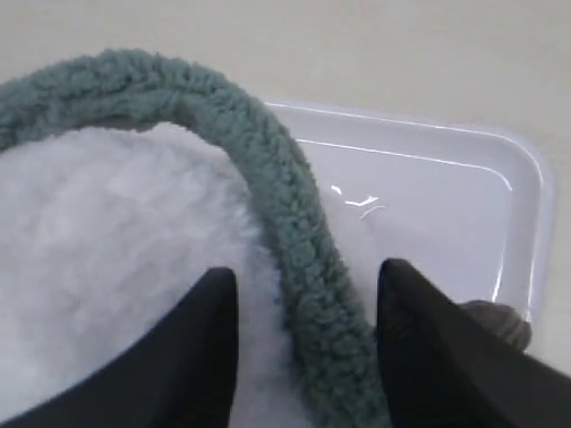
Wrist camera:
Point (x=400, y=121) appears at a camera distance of 29 centimeters.
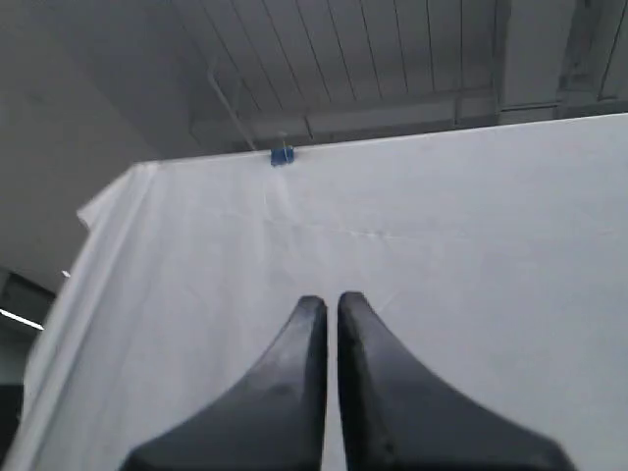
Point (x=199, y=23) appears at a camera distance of 87 centimeters.
